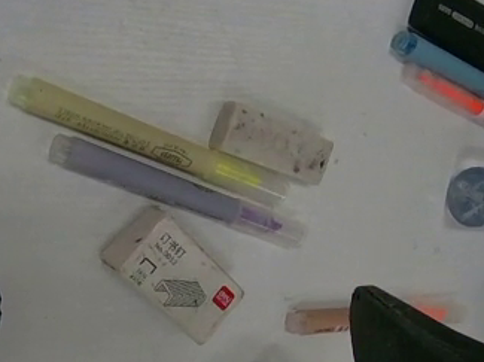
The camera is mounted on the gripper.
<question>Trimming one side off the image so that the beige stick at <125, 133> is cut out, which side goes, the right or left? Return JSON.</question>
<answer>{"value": "left"}</answer>
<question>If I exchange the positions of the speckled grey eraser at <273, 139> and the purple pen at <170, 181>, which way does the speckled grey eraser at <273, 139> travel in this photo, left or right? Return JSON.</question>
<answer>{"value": "left"}</answer>
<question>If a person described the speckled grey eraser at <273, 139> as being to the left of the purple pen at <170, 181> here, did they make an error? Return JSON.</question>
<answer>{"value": "yes"}</answer>
